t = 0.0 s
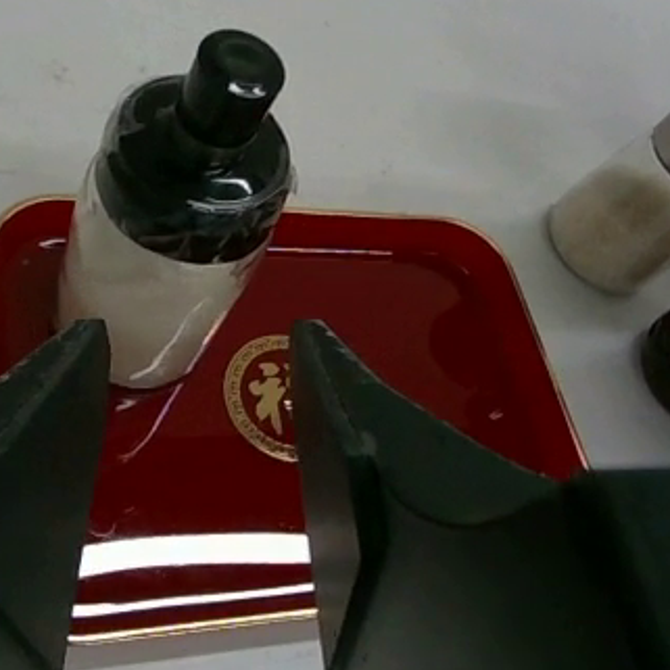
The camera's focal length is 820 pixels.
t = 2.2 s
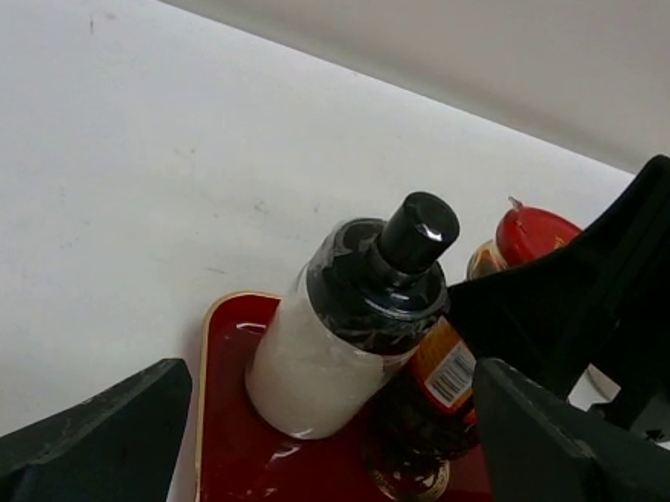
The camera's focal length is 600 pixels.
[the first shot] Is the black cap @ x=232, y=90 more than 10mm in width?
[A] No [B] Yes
[B]

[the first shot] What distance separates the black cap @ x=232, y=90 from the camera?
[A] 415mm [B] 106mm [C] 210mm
[C]

